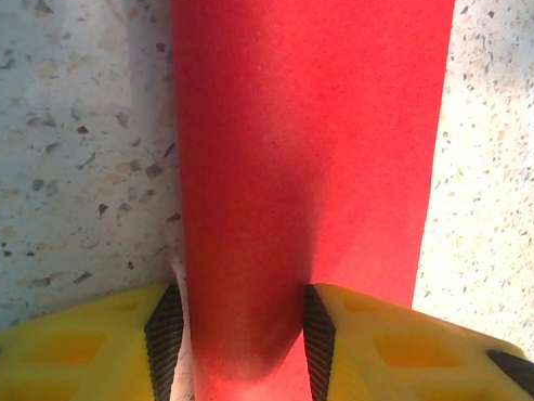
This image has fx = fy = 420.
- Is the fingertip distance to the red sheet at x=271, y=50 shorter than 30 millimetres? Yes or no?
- no
